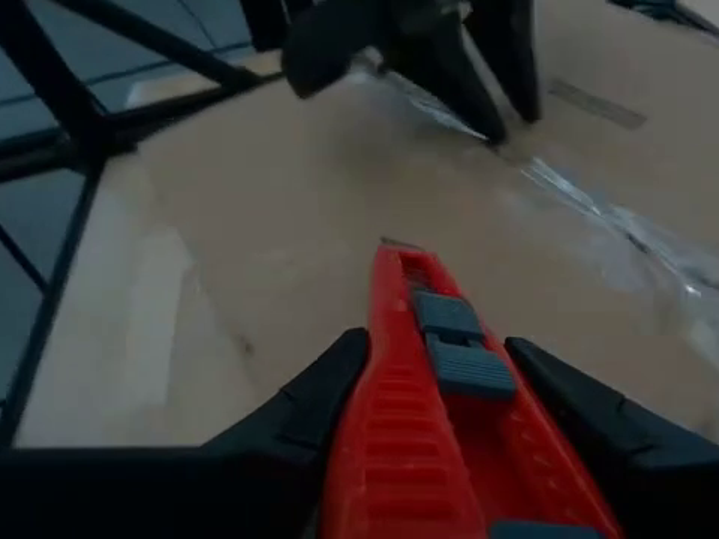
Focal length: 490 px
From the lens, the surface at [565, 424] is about 2.9 in away.
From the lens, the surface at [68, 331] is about 17.9 in away.
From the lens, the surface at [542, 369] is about 3.3 in away.
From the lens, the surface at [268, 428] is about 2.6 in away.
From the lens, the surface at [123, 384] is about 15.9 in away.
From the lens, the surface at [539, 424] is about 2.9 in away.
